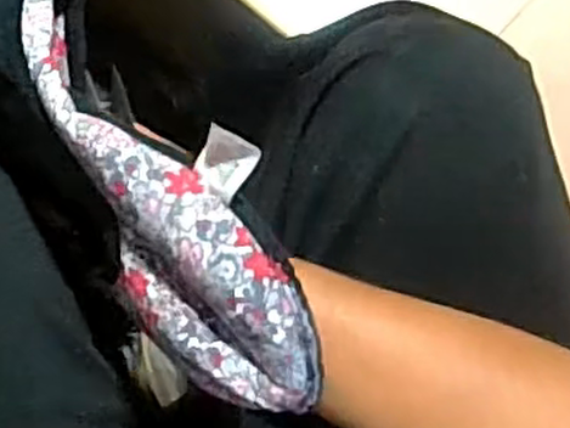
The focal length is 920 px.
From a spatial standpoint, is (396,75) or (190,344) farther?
(396,75)

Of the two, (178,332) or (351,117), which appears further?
(351,117)

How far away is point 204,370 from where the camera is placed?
0.359 m

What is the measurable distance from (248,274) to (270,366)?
4.0cm

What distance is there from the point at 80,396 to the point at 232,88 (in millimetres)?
302

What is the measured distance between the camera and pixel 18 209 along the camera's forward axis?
0.420 m

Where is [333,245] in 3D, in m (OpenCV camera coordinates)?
(0.025, 0.016, 0.468)

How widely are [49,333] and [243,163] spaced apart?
154mm

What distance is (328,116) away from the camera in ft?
1.542

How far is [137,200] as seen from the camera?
1.099 ft

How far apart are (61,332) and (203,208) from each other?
134 mm

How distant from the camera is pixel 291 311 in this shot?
0.336 m

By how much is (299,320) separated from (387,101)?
156mm

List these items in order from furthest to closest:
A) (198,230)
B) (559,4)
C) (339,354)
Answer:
1. (559,4)
2. (339,354)
3. (198,230)

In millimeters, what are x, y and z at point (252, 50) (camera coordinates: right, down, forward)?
(-24, -118, 666)

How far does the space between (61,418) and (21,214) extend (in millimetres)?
95

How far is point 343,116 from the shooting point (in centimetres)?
46.5

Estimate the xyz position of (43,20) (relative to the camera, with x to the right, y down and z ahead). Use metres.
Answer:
(-0.093, -0.075, 0.358)

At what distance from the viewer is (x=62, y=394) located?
0.428 meters

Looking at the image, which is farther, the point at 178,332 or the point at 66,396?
the point at 66,396

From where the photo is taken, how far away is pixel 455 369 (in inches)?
16.18

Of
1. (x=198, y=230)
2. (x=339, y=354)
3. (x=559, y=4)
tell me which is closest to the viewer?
(x=198, y=230)

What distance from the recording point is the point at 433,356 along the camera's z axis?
41.8 cm
